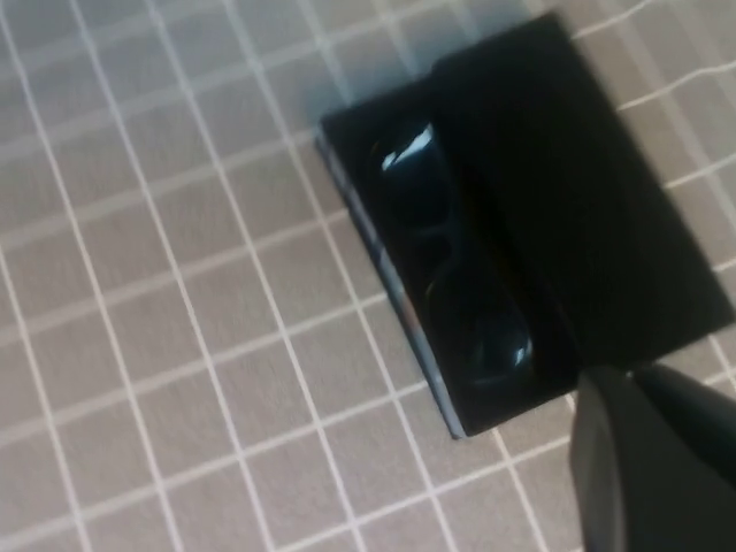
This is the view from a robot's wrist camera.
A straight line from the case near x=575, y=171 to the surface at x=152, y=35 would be 23.1 centimeters long.
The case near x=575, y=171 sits 31.7 centimeters from the camera.
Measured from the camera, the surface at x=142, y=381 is 33.8 centimeters away.
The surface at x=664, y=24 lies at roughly 38.2 centimeters from the camera.
